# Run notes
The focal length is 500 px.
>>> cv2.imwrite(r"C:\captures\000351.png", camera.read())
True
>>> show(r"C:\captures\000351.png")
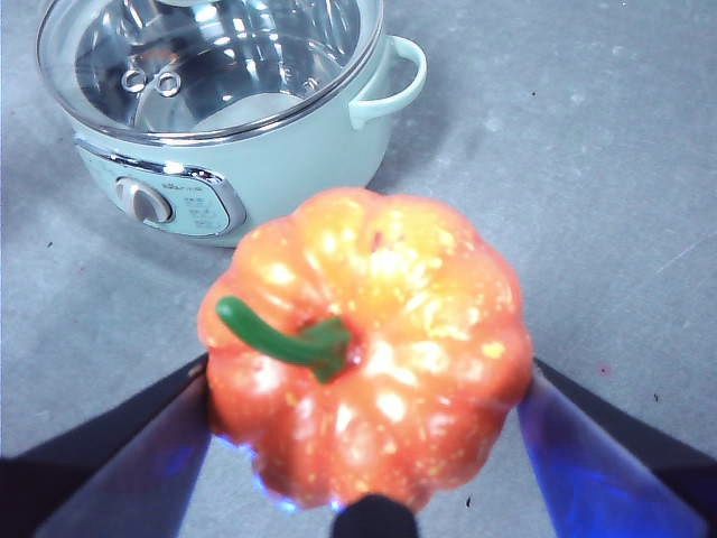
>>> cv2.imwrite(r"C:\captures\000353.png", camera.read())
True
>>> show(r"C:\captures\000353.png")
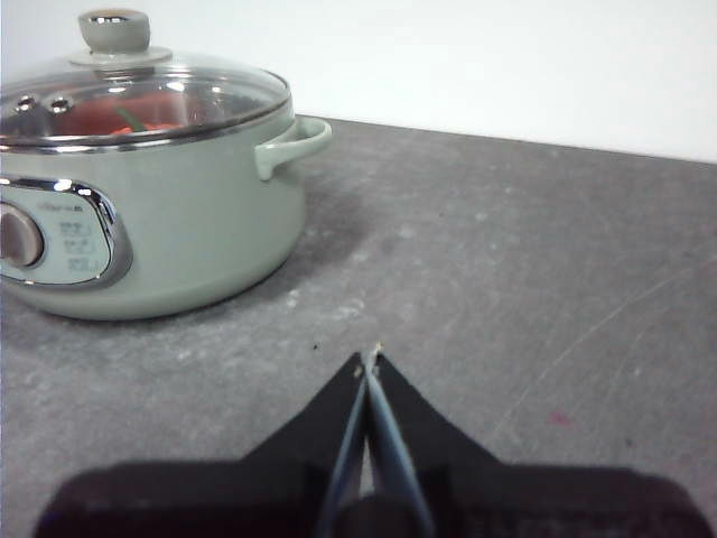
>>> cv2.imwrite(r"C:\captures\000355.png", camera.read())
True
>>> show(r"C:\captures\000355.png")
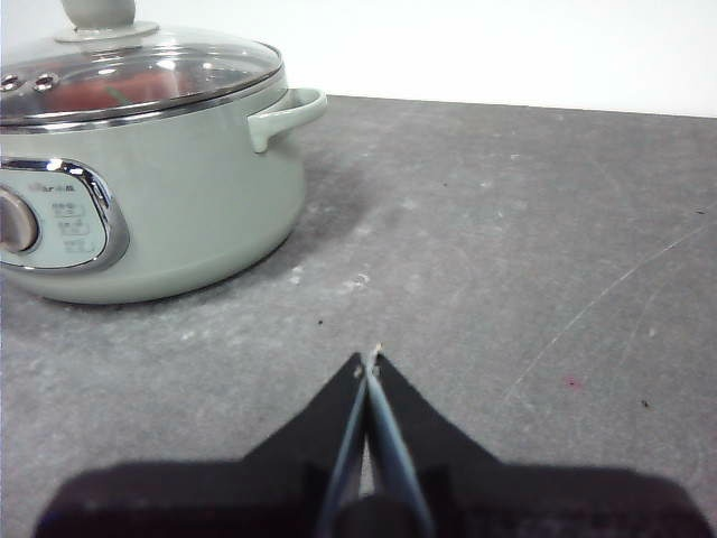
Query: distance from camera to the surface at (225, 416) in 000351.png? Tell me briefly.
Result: Looks like 4.0 inches.
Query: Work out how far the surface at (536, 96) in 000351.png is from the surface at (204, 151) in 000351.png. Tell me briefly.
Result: 13.2 inches
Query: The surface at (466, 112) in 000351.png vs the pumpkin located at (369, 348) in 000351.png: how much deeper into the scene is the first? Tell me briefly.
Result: 15.2 inches farther.
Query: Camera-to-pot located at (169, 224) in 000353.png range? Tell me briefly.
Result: The pot located at (169, 224) in 000353.png sits about 12.4 inches away.
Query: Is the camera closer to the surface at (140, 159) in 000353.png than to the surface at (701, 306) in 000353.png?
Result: Yes
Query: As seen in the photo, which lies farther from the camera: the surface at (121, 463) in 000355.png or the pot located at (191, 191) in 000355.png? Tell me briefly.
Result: It's the pot located at (191, 191) in 000355.png.
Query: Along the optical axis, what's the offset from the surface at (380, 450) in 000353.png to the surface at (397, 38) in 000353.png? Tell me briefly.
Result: The surface at (397, 38) in 000353.png sits 24.6 inches further back.
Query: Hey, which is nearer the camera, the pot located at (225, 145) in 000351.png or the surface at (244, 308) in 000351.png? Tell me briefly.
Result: That's the surface at (244, 308) in 000351.png.
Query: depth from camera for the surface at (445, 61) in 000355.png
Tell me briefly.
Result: Estimated at 28.6 inches.
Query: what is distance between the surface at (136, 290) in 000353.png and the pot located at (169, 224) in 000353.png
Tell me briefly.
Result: About 2.0 inches, straight-line.
